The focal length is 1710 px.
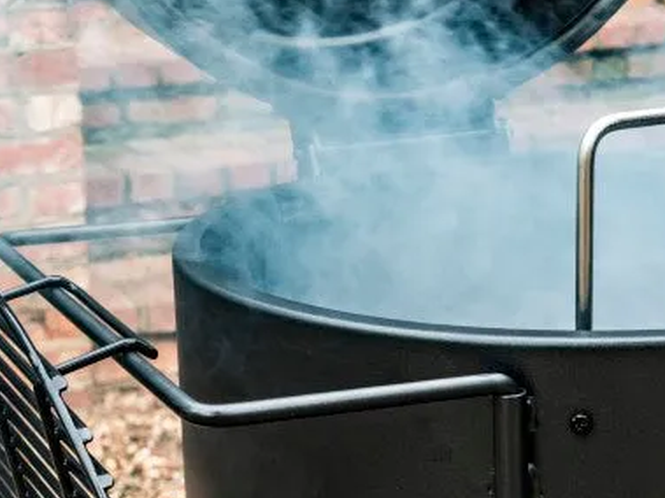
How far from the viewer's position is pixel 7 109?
11.5ft

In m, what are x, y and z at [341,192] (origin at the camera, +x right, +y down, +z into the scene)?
(0.01, -0.06, 1.87)

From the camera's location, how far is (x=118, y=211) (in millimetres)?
3970

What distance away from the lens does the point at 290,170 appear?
395 cm

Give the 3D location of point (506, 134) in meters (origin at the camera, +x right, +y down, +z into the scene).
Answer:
(0.19, -0.13, 1.88)

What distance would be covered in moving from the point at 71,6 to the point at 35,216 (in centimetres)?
45

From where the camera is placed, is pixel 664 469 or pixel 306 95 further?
pixel 306 95

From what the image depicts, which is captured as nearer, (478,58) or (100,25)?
(478,58)

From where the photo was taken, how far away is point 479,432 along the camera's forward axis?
53.5 inches

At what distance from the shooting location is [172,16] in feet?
5.51

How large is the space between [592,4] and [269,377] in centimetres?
63

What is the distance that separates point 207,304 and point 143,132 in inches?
103

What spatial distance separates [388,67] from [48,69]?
178 centimetres

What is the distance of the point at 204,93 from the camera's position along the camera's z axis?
13.5 feet

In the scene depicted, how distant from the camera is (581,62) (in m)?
4.38

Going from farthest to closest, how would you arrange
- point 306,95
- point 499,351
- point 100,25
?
point 100,25, point 306,95, point 499,351

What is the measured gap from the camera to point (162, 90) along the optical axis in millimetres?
4087

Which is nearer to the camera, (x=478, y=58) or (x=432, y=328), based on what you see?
(x=432, y=328)

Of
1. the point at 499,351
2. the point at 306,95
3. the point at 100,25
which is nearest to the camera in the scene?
the point at 499,351

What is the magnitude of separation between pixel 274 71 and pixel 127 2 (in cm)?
19

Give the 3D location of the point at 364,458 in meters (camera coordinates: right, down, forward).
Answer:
(0.03, 0.17, 1.42)

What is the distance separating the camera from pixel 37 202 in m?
3.58

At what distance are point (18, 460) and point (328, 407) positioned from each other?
45cm
